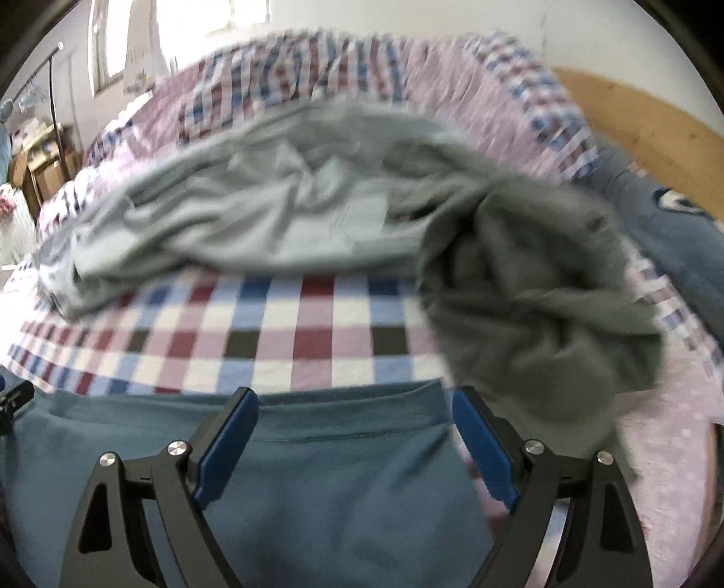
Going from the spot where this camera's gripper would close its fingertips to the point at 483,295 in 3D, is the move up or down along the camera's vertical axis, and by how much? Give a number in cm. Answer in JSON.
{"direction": "up", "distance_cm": 4.8}

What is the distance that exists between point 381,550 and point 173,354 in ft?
0.59

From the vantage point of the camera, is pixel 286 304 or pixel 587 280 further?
pixel 286 304

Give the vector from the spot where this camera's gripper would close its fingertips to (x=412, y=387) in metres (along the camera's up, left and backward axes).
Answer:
(-0.007, -0.031, -0.029)

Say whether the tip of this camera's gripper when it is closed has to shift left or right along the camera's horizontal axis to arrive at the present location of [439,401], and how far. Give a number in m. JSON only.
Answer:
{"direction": "right", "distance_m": 0.046}

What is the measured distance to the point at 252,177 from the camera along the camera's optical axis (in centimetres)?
32.3

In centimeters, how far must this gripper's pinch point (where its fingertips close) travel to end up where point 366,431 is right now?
2.9

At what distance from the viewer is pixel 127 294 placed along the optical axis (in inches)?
8.46

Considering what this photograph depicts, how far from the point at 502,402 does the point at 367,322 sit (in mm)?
103

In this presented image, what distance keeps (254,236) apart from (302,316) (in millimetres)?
94

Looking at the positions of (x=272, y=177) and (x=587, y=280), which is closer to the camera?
(x=587, y=280)

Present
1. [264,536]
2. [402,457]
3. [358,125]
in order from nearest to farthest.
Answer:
[264,536] < [402,457] < [358,125]

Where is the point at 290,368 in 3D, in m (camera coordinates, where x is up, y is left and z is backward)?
(-0.033, 0.042, -0.167)

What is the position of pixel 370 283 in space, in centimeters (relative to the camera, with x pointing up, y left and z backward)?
(2.4, -1.0, -21.6)

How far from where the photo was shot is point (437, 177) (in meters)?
0.33

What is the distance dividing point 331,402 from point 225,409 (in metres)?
0.07

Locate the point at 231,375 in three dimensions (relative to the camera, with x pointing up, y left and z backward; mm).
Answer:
(-39, 81, -162)

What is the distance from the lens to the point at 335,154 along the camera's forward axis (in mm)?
375

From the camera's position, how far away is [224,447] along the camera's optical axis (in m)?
0.07

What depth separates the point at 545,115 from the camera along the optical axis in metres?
0.33

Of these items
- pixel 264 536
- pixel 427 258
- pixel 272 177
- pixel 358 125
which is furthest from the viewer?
pixel 358 125

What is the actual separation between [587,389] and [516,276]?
3.04 inches

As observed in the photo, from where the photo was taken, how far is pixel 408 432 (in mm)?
139

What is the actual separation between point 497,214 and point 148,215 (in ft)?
1.30

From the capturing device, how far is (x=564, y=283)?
0.13 m

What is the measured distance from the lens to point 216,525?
0.313ft
